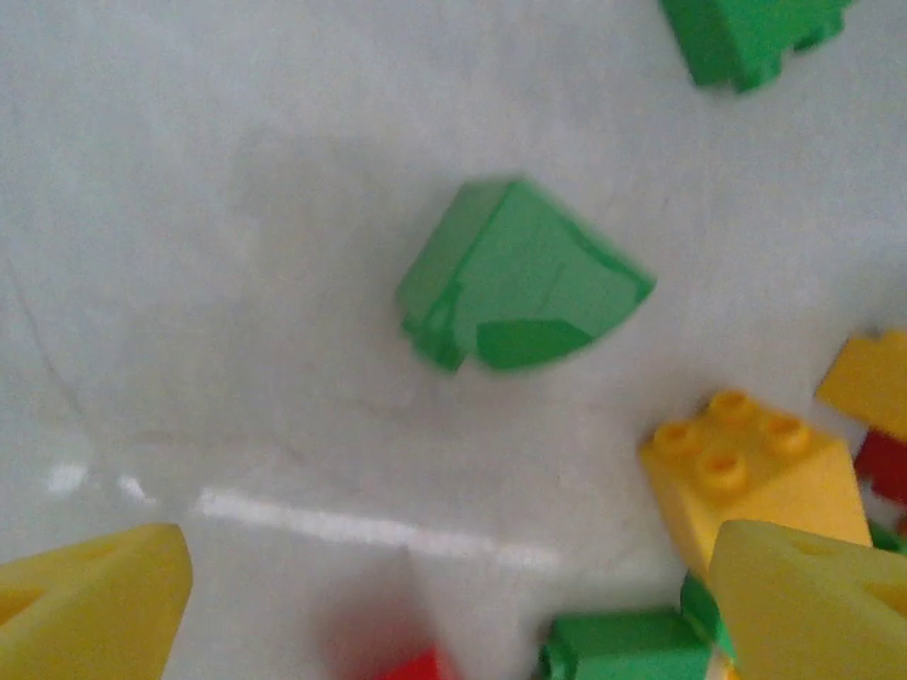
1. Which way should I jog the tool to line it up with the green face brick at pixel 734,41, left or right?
Right
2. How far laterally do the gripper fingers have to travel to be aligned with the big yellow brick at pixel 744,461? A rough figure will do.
6 centimetres right
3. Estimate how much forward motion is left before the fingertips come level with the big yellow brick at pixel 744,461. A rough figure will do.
3 centimetres
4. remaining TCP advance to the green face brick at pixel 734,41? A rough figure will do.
5 centimetres
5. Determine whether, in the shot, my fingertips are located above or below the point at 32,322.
Below
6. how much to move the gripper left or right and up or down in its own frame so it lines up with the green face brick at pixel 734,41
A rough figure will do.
5 centimetres right, then 8 centimetres up
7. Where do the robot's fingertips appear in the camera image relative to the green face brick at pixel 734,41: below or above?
Below
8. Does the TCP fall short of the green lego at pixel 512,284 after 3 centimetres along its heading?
No
